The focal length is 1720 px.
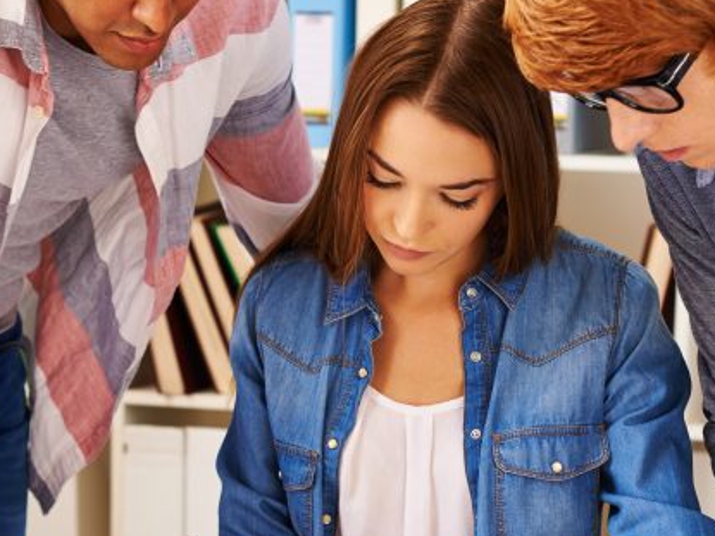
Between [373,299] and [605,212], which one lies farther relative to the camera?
[605,212]

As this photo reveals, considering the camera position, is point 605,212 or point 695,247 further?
point 605,212

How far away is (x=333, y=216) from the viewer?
1.59m

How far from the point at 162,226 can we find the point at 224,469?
0.85 ft

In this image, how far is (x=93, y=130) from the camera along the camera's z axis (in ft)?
5.21

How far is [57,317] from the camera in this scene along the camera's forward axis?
178cm

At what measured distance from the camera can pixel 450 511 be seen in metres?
1.56

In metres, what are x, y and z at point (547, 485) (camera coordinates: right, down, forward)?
(0.17, 0.19, 1.52)

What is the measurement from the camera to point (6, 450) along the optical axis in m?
1.80

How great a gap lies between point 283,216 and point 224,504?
0.38 metres

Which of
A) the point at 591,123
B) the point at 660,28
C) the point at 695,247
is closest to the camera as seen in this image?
the point at 660,28

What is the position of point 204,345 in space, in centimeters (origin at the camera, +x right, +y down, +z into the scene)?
(-25, 13, 284)

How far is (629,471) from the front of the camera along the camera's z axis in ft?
4.87

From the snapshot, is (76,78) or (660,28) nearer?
(660,28)

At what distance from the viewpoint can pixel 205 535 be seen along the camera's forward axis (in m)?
2.81

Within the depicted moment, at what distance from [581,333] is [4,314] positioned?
604 millimetres

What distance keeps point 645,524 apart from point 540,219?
298 mm

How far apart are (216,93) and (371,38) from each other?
0.18 metres

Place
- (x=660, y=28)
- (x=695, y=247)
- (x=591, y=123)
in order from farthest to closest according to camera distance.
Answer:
(x=591, y=123), (x=695, y=247), (x=660, y=28)

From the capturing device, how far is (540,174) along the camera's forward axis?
157 cm

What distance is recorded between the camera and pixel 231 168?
1.83m

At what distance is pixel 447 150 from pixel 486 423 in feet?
0.81

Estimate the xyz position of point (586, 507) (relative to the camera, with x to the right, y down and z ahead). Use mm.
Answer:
(201, 210, 1517)
